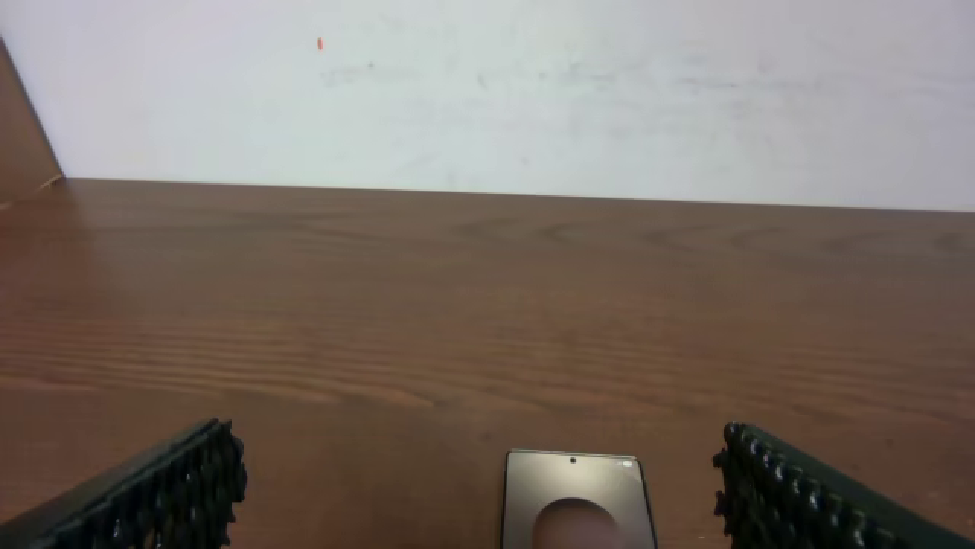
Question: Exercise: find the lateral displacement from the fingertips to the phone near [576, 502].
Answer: 1.8 inches to the right.

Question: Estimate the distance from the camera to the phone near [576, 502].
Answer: 10.3 inches.

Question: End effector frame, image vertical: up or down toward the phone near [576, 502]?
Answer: Down.

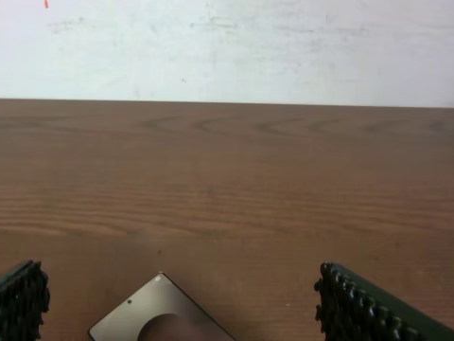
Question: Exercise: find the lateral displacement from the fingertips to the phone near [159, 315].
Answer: 0.9 inches to the left.

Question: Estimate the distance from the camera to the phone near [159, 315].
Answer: 9.5 inches.

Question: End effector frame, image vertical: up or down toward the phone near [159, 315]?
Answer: Down.

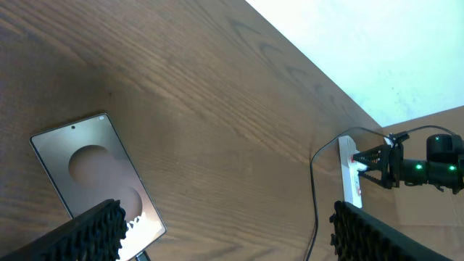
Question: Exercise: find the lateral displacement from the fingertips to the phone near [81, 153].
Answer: 6.4 inches to the left.

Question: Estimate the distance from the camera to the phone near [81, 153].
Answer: 9.9 inches.

